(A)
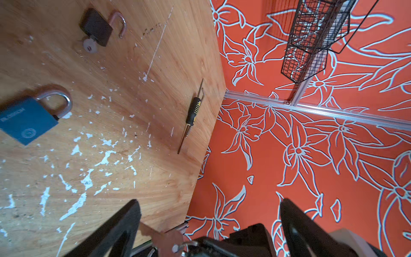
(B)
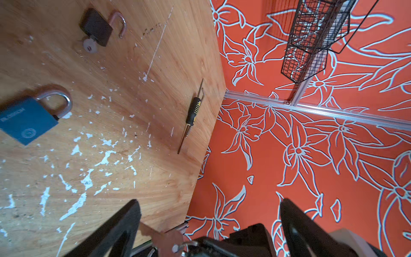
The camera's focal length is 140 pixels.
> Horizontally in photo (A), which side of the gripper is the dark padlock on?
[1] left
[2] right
[1]
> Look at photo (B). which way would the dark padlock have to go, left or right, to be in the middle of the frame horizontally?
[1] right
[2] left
[1]
